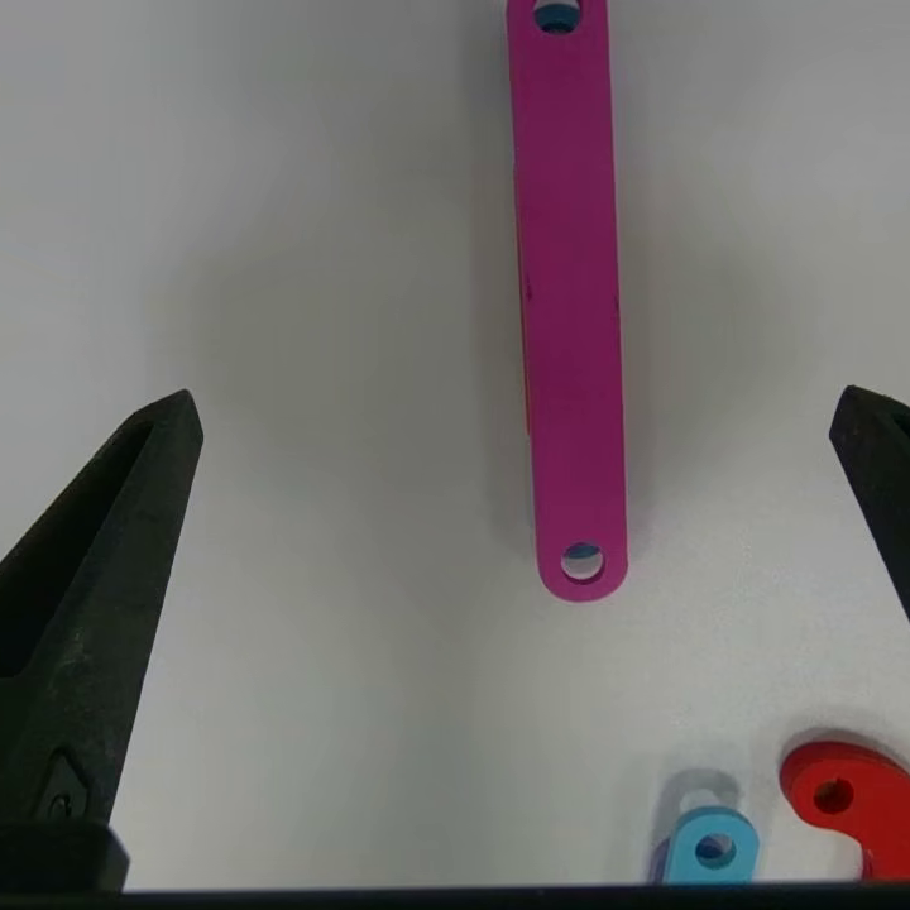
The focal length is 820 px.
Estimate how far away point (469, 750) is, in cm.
20.1
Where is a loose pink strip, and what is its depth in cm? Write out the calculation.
Pixel: (569, 302)
Edge pixels: (522, 301), (618, 297)
Size in pixels = sqrt((618 - 522)^2 + (301 - 297)^2) = 96 px
Actual size: about 2.0 cm
Distance from the camera = focal length * actual size / size in pixels = 820 * 2.0 / 96 = 17.1 cm
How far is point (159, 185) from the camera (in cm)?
18.2
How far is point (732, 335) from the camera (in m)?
0.183
